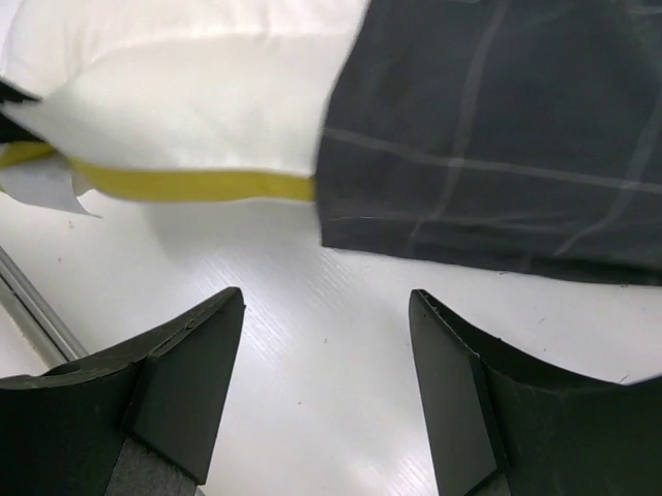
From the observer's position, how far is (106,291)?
1.379ft

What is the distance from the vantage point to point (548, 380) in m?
0.068

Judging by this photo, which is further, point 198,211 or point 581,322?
point 198,211

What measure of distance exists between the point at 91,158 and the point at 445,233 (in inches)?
9.73

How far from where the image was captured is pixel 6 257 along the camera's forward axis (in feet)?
1.492

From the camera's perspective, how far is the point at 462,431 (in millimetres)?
84

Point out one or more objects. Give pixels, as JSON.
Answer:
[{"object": "pillow", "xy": [198, 93]}]

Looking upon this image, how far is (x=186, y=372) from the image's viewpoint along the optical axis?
0.097 metres

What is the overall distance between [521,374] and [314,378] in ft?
1.017

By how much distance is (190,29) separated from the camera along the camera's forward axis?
11.79 inches

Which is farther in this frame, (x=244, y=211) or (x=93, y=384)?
(x=244, y=211)

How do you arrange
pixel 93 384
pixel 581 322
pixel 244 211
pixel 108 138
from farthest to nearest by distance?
pixel 244 211
pixel 581 322
pixel 108 138
pixel 93 384

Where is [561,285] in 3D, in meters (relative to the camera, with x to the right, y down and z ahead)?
(0.173, 0.032, 0.316)

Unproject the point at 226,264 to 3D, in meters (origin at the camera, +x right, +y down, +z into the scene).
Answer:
(-0.109, 0.018, 0.387)

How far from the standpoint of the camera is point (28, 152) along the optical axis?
24.0 centimetres

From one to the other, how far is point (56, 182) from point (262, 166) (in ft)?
0.409

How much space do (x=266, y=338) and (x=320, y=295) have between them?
0.217ft

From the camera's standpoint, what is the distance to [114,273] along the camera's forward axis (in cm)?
41.8
